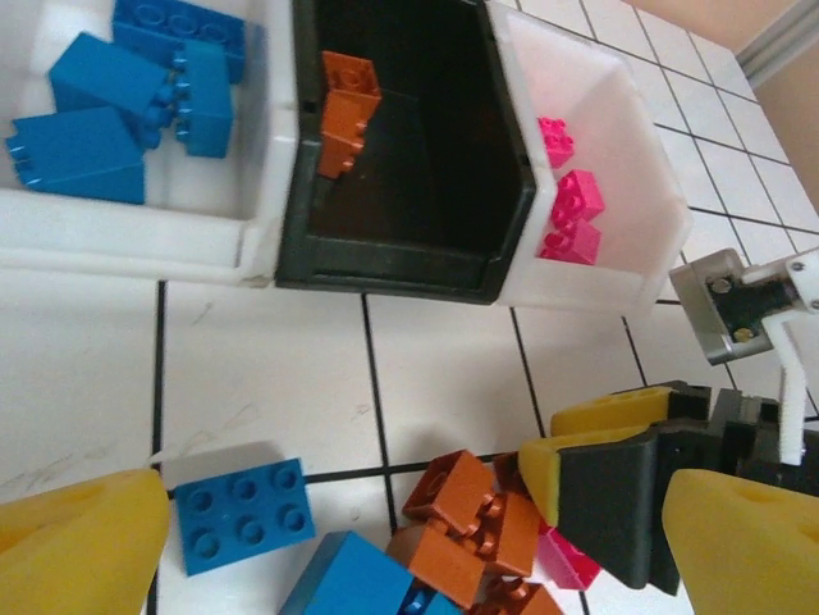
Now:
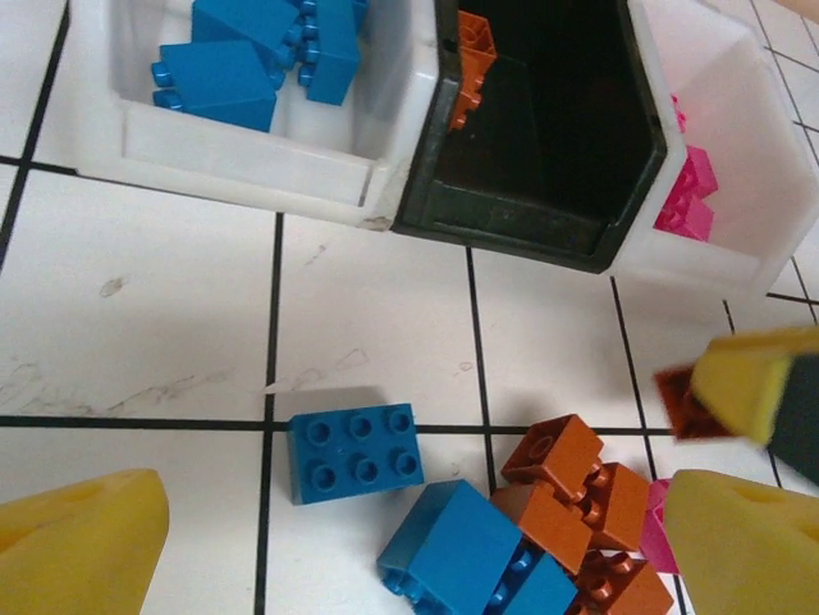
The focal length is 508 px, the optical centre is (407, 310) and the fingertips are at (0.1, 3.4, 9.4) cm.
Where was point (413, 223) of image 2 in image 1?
[294, 278]
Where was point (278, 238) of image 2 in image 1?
[160, 307]
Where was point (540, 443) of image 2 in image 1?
[437, 480]
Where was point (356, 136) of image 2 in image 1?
[240, 189]
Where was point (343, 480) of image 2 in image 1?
[228, 546]
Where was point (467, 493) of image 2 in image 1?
[355, 544]
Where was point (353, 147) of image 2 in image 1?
[237, 201]
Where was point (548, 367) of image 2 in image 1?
[448, 399]
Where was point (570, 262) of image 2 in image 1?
[458, 297]
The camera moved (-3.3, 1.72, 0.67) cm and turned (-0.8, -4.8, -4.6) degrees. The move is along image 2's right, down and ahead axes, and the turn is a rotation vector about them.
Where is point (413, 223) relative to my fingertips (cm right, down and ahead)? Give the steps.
Match in image 1: (294, 278)
Lens distortion: small
Without the rotation = (294, 278) rotated by (0.8, 4.8, 4.6) degrees = (341, 264)
Shift in x = 341 − 413 = -72 px
Pixels from centre = 341 − 407 = -66 px
Depth = (focal length × move right − pixels from centre × move ahead) / shift = (508 × (-3.3) − (-66) × 0.67) / (-72) = (-1676.4 − (-44.22)) / (-72) = -1632.18 / (-72) = 22.7 cm
Right of the camera = (x − centre x) × depth / focal length = (413 − 407) × 22.7 / 508 = 0.3 cm
Down from the camera = (y − centre y) × depth / focal length = (223 − 310) × 22.7 / 508 = -3.9 cm
Offset = (right, down, depth) − fingertips = (0.3, -3.9, 22.7) − (0.1, 3.4, 9.4) = (0.2, -7.3, 13.3) cm
Between the fingers? no
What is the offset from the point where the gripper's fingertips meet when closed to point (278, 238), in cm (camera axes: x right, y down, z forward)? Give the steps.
Match in image 1: (160, 307)
Lens distortion: small
Without the rotation = (160, 307) rotated by (0.8, 4.8, 4.6) degrees = (212, 283)
Shift in x = 212 − 278 = -66 px
Pixels from centre = 212 − 407 = -195 px
Depth = (focal length × move right − pixels from centre × move ahead) / shift = (508 × (-3.3) − (-195) × 0.67) / (-66) = (-1676.4 − (-130.65)) / (-66) = -1545.75 / (-66) = 23.4 cm
Right of the camera = (x − centre x) × depth / focal length = (278 − 407) × 23.4 / 508 = -5.9 cm
Down from the camera = (y − centre y) × depth / focal length = (238 − 310) × 23.4 / 508 = -3.3 cm
Offset = (right, down, depth) − fingertips = (-5.9, -3.3, 23.4) − (0.1, 3.4, 9.4) = (-6.0, -6.7, 14.0) cm
Between the fingers? no
